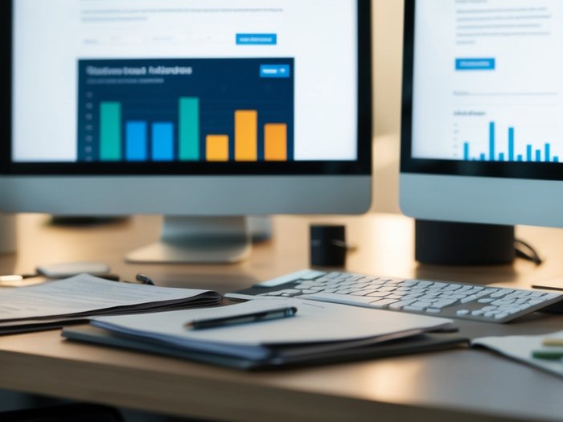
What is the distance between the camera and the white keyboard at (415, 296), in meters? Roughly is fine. It's about 1.71 m away.
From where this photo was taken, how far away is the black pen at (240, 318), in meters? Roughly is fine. Depth: 1.54 m.
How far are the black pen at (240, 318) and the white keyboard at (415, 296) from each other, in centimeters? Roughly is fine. Around 25 cm.
